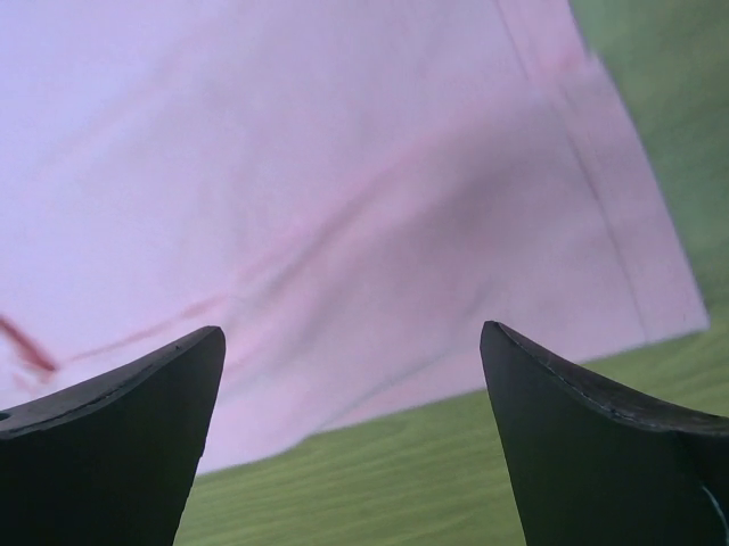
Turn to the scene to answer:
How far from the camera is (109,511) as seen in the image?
0.084 metres

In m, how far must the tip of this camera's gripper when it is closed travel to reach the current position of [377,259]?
0.079

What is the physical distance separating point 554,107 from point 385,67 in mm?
71

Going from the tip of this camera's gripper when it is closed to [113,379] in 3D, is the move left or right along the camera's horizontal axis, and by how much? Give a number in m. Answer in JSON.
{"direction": "left", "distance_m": 0.049}

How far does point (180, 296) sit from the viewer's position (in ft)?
0.868

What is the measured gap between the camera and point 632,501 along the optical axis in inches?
2.57

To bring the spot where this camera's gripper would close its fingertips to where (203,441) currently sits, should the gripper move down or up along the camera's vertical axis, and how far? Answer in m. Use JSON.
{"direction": "down", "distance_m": 0.029}

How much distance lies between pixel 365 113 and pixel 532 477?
157mm

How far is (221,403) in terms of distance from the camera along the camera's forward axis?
286 millimetres

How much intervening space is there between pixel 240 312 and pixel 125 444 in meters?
0.170

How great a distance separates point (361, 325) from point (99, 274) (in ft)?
0.552

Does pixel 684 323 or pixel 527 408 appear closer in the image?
pixel 527 408

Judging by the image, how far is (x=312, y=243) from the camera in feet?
0.750

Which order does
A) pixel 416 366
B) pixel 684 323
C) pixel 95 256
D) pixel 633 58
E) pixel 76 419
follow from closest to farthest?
1. pixel 76 419
2. pixel 633 58
3. pixel 684 323
4. pixel 416 366
5. pixel 95 256

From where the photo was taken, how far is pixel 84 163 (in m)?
0.249

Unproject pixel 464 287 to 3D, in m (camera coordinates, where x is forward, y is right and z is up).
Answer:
(0.216, 0.047, -0.005)

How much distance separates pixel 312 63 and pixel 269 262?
3.95 inches

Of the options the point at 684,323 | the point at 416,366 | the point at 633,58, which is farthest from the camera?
the point at 416,366

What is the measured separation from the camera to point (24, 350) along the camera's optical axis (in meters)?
0.321

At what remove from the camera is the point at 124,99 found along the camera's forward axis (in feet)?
0.747

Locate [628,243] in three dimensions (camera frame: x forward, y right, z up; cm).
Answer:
(18.9, 11.1, 1.4)

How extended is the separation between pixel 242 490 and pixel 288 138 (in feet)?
0.798

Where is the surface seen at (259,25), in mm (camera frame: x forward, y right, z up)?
(197, -47, 111)

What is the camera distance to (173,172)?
0.235 meters

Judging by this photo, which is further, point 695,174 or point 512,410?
point 695,174

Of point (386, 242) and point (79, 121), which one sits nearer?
point (386, 242)

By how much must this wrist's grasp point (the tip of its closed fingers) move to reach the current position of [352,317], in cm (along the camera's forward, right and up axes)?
(8.9, -0.2, -0.3)
